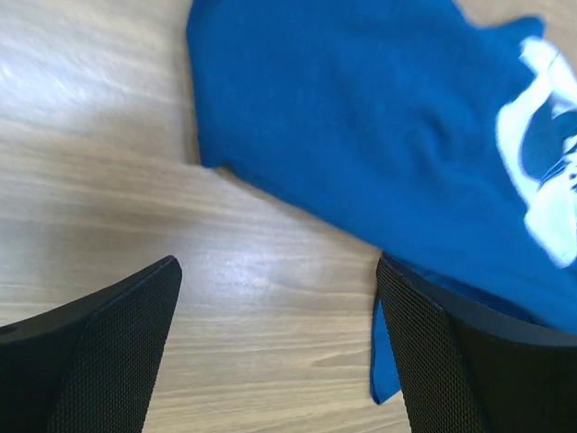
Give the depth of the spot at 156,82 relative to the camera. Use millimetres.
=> 174 millimeters.
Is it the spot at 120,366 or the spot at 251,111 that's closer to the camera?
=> The spot at 120,366.
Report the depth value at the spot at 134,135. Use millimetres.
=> 175 millimeters.
